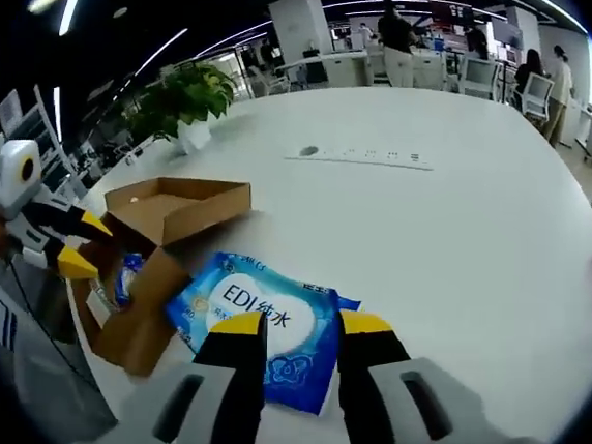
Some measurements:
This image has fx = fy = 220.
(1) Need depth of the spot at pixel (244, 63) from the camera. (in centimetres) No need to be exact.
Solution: 464 cm
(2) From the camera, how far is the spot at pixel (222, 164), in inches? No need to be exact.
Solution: 20 in
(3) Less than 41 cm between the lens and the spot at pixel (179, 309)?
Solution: yes
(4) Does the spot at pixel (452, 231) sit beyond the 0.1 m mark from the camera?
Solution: yes
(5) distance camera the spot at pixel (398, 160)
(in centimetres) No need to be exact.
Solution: 34 cm
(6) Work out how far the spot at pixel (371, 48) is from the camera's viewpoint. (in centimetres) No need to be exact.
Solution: 194 cm
